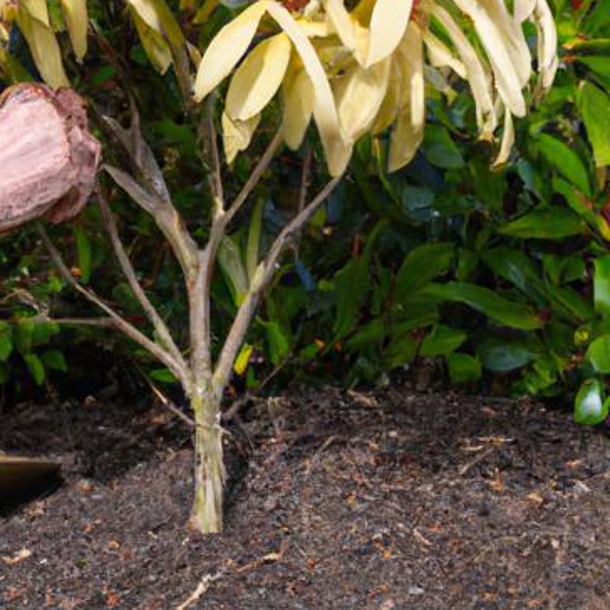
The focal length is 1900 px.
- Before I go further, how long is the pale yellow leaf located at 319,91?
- 0.12 meters.
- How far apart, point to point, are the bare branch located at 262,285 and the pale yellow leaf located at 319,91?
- 0.27 meters.
